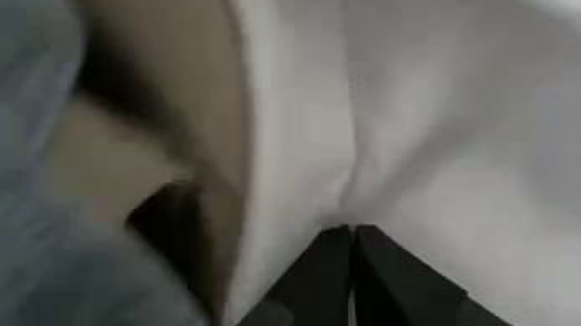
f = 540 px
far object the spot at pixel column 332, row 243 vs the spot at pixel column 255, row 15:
spot at pixel column 255, row 15
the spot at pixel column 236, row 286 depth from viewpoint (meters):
0.111
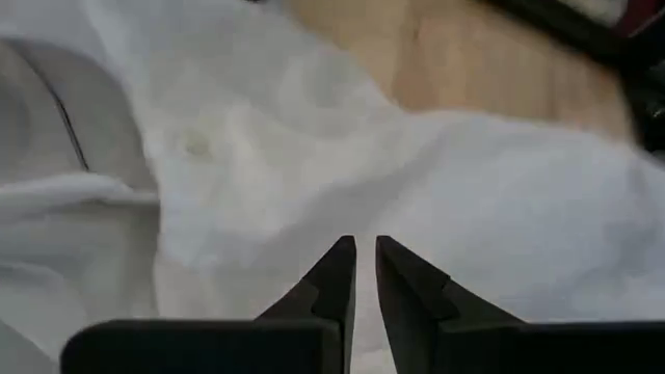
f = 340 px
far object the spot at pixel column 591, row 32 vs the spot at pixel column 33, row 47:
spot at pixel column 591, row 32
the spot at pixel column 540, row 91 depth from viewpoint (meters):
0.359
